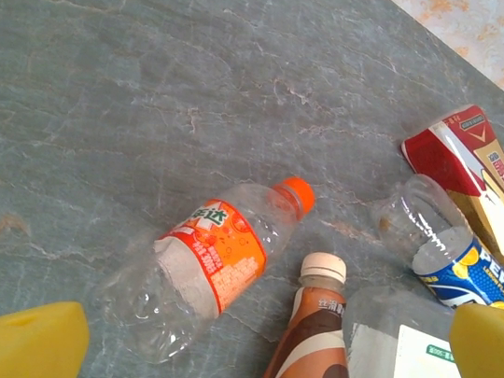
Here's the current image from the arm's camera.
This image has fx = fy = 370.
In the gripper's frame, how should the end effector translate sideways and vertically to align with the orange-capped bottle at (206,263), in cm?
left: 3.3 centimeters and down: 5.3 centimeters
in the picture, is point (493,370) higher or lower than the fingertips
lower
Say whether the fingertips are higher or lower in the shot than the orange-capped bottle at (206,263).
lower
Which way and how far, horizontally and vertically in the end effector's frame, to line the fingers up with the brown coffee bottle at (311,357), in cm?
right: 2.6 centimeters and down: 11.2 centimeters
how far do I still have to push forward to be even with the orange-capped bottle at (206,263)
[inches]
approximately 3.6 inches
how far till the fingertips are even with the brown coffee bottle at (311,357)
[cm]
approximately 8.0 centimeters
